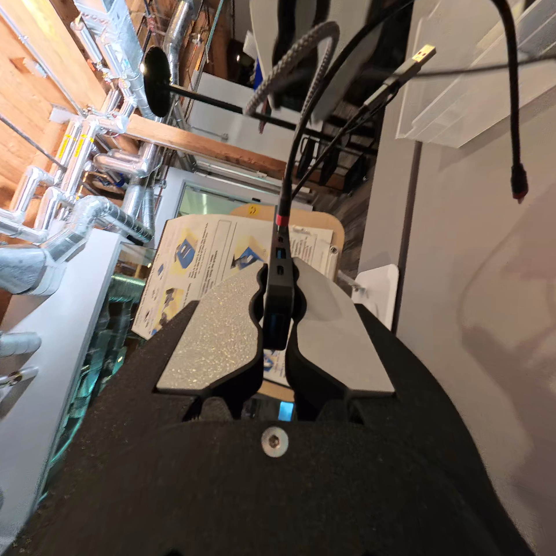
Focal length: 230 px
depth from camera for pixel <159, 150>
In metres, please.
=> approx. 3.066 m
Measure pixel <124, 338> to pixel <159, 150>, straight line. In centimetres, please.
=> approx. 303.2 cm
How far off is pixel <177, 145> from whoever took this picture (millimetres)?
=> approx. 2798 mm
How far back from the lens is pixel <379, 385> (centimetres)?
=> approx. 6.5 cm
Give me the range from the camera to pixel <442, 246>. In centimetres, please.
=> approx. 35.4 cm
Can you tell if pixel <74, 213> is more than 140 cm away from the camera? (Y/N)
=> Y
